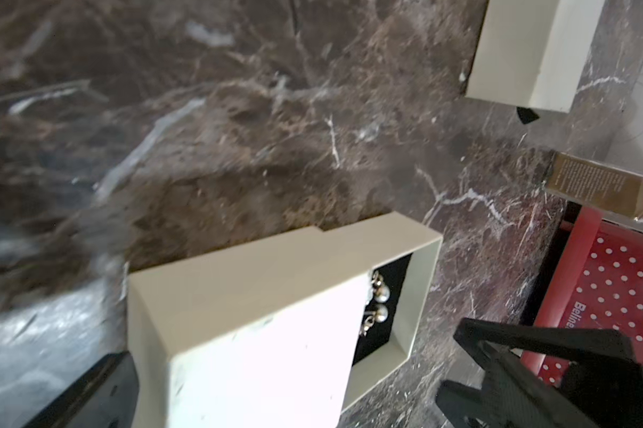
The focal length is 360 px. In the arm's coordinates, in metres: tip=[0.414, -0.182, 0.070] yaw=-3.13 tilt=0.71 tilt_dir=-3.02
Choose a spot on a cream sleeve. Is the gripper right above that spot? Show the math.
Cream sleeve: at (243, 377)
Where the gripper would land: (269, 331)
Gap right in the picture ≈ -0.010 m
Gap up in the picture ≈ -0.011 m
Picture right, in the arm's axes = (cos(yaw), sin(yaw)) = (cos(-3.13), sin(-3.13)) = (-1.000, -0.012)
Picture up, in the arm's axes = (-sin(yaw), cos(yaw)) = (0.012, -1.000)
Move = gap right × picture right + gap up × picture up = -0.010 × (-1.000, -0.012) + (-0.011) × (0.012, -1.000) = (0.010, 0.011) m
New position = tip + move = (0.414, -0.182) + (0.010, 0.011) = (0.424, -0.171) m
Length of the move = √(0.010² + 0.011²) = 0.015 m
Lined up (within 0.02 m)? 0.015 < 0.02, so yes
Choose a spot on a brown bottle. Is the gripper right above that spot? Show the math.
Brown bottle: at (613, 191)
Where the gripper would land: (269, 331)
Gap right in the picture ≈ 0.376 m
Gap up in the picture ≈ -0.068 m, ignoring height (the point only appears above the landing spot because of the viewpoint)
Picture right, in the arm's axes = (cos(yaw), sin(yaw)) = (cos(-3.13), sin(-3.13)) = (-1.000, -0.012)
Picture up, in the arm's axes = (-sin(yaw), cos(yaw)) = (0.012, -1.000)
Move = gap right × picture right + gap up × picture up = 0.376 × (-1.000, -0.012) + (-0.068) × (0.012, -1.000) = (-0.377, 0.063) m
New position = tip + move = (0.414, -0.182) + (-0.377, 0.063) = (0.037, -0.119) m
Length of the move = √((-0.377)² + 0.063²) = 0.382 m
Lined up (within 0.02 m)? 0.382 ≥ 0.02, so no
